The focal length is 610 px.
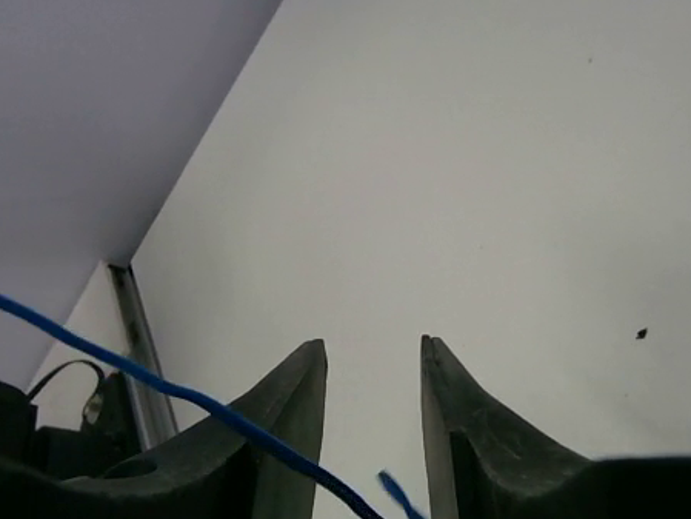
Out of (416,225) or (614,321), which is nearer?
(614,321)

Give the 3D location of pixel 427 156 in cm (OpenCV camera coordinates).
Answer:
(4.7, -5.8, 34.3)

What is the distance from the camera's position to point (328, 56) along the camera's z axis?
477mm

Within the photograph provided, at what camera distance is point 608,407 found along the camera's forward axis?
8.39 inches

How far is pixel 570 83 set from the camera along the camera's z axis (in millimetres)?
280

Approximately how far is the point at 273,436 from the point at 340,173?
1.079ft

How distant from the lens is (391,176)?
36.3 centimetres

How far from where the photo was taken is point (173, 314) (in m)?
0.53

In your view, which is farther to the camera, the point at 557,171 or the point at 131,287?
the point at 131,287

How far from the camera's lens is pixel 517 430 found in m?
0.09

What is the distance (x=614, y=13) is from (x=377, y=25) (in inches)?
7.85

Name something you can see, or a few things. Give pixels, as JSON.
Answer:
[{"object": "thin dark blue cable", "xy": [53, 331]}]

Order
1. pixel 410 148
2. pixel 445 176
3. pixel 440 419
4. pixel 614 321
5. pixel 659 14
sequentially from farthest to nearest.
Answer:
pixel 410 148
pixel 445 176
pixel 659 14
pixel 614 321
pixel 440 419

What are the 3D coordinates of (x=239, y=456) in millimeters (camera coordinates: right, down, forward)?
(-14, 26, 80)

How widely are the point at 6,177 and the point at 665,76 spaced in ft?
2.02

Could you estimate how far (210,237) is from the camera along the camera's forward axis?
0.53m

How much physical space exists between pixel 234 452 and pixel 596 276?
19.2 cm

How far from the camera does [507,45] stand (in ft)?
1.06
